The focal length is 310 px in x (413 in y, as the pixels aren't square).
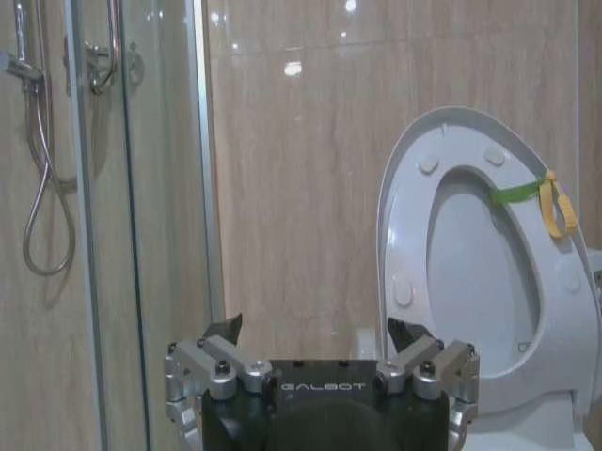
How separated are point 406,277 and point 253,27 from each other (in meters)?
0.727

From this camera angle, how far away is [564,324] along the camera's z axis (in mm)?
539

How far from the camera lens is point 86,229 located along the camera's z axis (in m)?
0.379

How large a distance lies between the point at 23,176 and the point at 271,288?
2.775 ft

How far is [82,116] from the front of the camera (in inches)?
16.59

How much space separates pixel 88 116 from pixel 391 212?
20.92 inches

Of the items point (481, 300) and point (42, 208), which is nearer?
point (481, 300)

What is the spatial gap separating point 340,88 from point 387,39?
174 mm

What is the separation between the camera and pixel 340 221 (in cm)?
91.7

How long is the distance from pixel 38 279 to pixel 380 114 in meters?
1.147

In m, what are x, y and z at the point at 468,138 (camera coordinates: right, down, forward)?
(0.352, -0.144, 0.653)

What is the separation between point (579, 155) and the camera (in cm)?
87.6

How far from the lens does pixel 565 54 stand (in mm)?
874

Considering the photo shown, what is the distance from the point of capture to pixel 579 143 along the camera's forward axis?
2.873 feet

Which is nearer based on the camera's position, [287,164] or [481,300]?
[481,300]

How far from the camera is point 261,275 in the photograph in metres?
0.929

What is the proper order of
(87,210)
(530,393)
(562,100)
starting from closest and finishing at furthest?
(87,210)
(530,393)
(562,100)

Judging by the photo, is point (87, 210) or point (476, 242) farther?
point (476, 242)

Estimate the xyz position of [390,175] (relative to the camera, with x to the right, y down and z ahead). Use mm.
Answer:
(185, -85, 659)

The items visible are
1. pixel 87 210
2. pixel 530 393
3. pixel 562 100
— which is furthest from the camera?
pixel 562 100

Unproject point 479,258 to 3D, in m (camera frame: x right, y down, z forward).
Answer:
(0.364, 0.049, 0.634)

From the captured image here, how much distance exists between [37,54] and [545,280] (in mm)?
1391

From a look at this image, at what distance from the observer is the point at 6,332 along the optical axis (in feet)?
3.191
